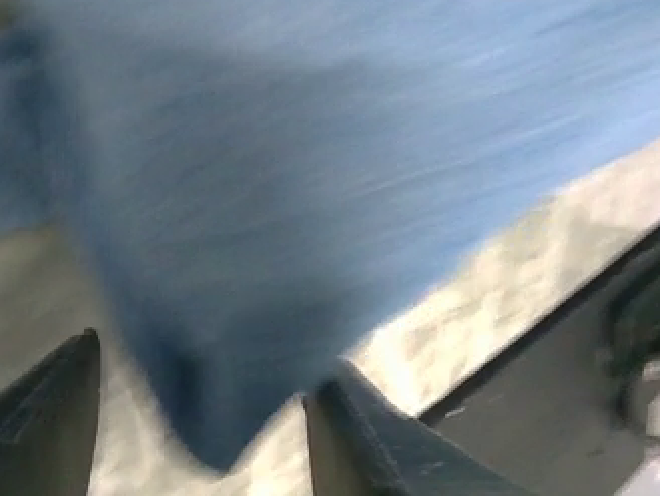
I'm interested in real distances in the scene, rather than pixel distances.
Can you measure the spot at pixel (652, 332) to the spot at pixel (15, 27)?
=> It's about 35.2 cm.
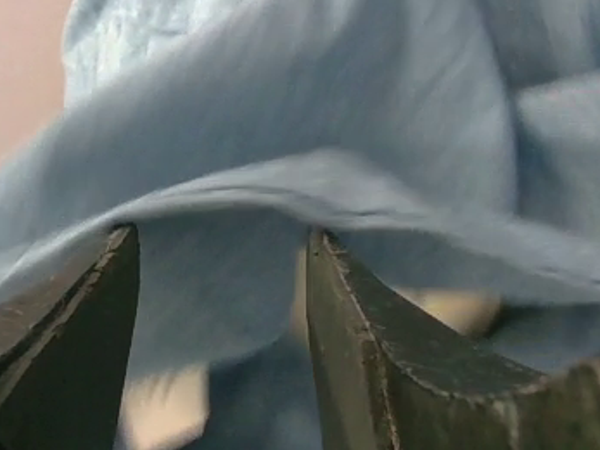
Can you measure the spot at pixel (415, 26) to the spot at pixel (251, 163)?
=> It's about 6.4 cm.
